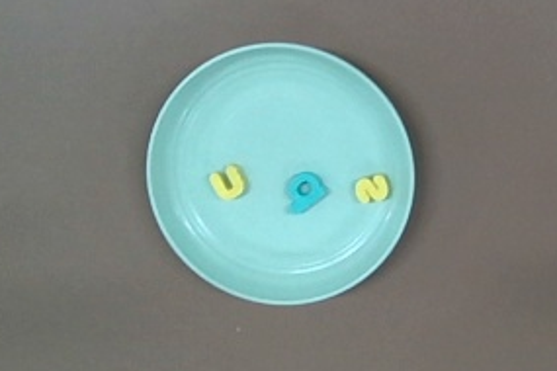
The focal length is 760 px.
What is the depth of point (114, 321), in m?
0.61
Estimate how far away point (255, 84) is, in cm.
56.4
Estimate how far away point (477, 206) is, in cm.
57.9
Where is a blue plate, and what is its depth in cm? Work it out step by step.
Location: (284, 112)
Edge pixels: (147, 173), (413, 173)
Size in pixels = 413 - 147 = 266 px
Physical size ~ 19.7 cm
Depth = focal length * physical size / size in pixels = 760 * 19.7 / 266 = 56.3 cm
